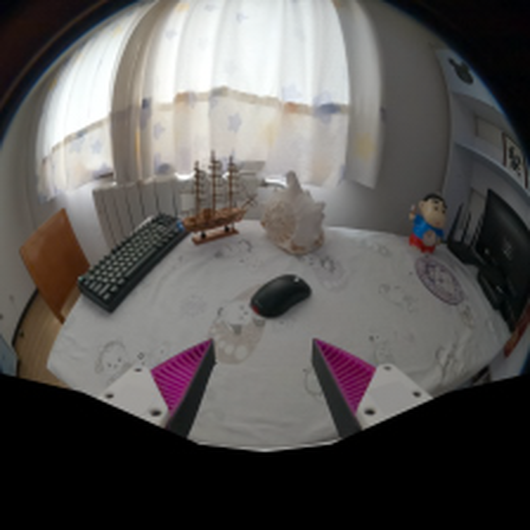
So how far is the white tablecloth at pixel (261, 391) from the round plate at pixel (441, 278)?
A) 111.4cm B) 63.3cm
B
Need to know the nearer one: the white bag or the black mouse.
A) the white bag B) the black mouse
B
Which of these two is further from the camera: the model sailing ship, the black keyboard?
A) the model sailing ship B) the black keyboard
A
